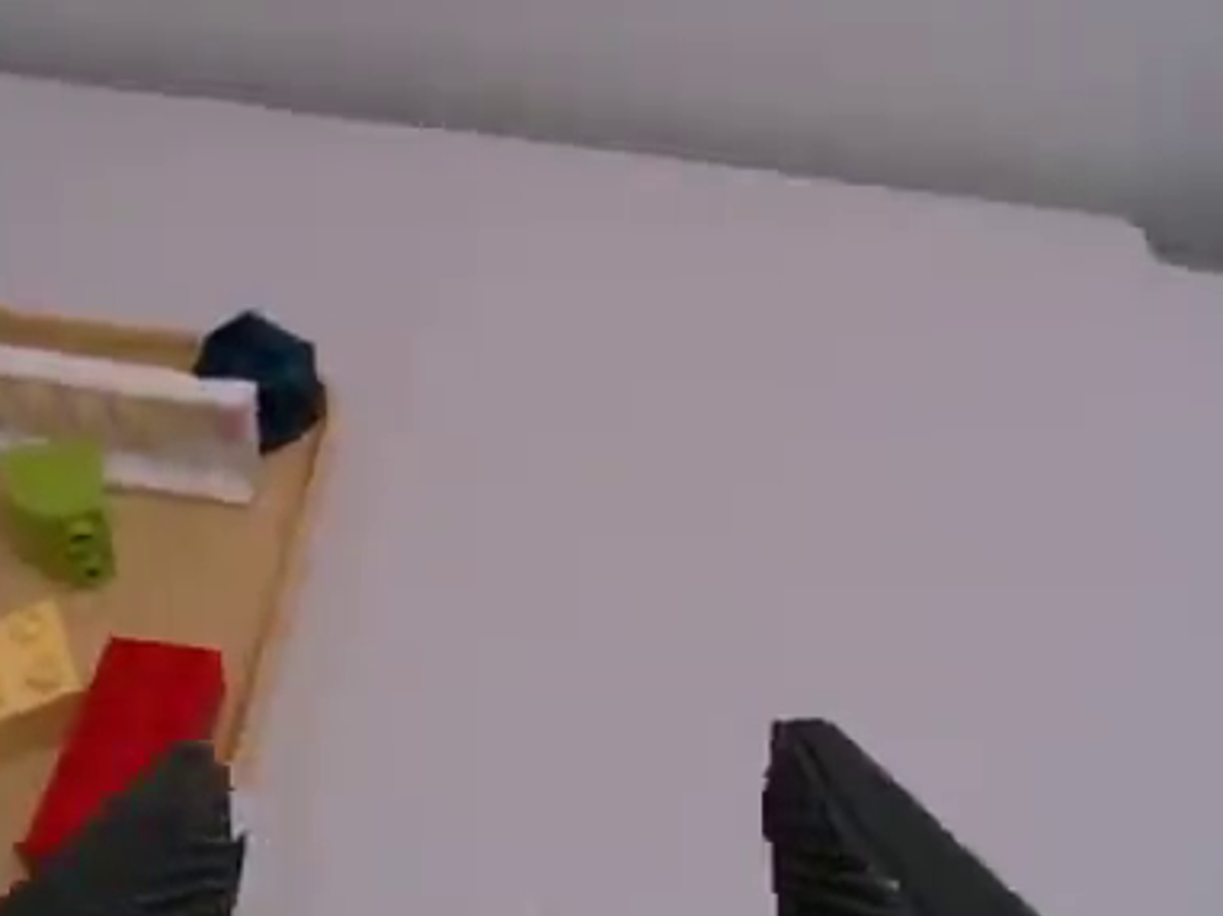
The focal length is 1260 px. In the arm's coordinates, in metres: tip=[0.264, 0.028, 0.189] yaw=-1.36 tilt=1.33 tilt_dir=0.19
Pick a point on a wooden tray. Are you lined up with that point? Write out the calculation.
Wooden tray: pixel (286, 526)
Spot straight below the gripper: below the picture
Offset right in the picture ≈ -0.056 m
Offset up in the picture ≈ 0.217 m
Picture right, in the arm's axes = (cos(yaw), sin(yaw)) = (cos(-1.36), sin(-1.36)) = (0.209, -0.978)
Picture up, in the arm's axes = (-sin(yaw), cos(yaw)) = (0.978, 0.209)
Move = offset right × picture right + offset up × picture up = -0.056 × (0.209, -0.978) + 0.217 × (0.978, 0.209) = (0.201, 0.100) m
Goal = tip + move = (0.264, 0.028) + (0.201, 0.100) = (0.465, 0.128) m
Distance to move = √(0.201² + 0.100²) = 0.225 m
Lined up (within 0.02 m)? 0.225 ≥ 0.02, so no
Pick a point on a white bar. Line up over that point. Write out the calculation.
White bar: pixel (104, 421)
Spot straight below the gripper: below the picture
Offset right in the picture ≈ -0.114 m
Offset up in the picture ≈ 0.234 m
Picture right, in the arm's axes = (cos(yaw), sin(yaw)) = (cos(-1.36), sin(-1.36)) = (0.209, -0.978)
Picture up, in the arm's axes = (-sin(yaw), cos(yaw)) = (0.978, 0.209)
Move = offset right × picture right + offset up × picture up = -0.114 × (0.209, -0.978) + 0.234 × (0.978, 0.209) = (0.205, 0.160) m
Goal = tip + move = (0.264, 0.028) + (0.205, 0.160) = (0.469, 0.188) m
Distance to move = √(0.205² + 0.160²) = 0.260 m
Lined up before the move (within 0.02 m)? 0.260 ≥ 0.02, so no
